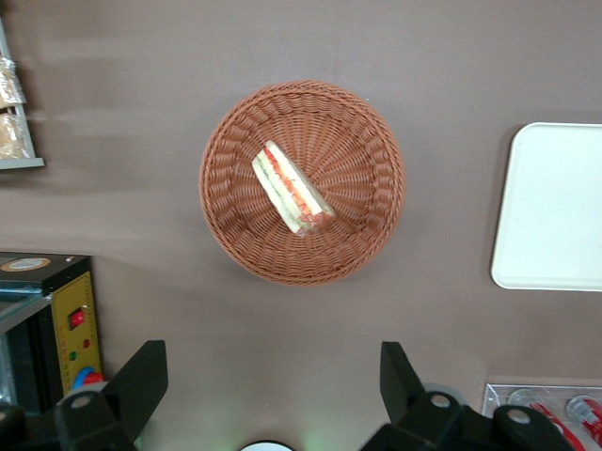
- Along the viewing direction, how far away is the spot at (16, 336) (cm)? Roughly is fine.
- 50 centimeters or so.
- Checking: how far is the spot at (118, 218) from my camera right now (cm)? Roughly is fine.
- Looks like 60 centimeters.
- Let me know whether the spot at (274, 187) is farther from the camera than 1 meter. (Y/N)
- N
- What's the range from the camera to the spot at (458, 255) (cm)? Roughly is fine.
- Maybe 60 centimeters.
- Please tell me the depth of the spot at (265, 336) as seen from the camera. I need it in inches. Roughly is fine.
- I'd estimate 25 inches.
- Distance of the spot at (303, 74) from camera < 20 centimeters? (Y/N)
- N
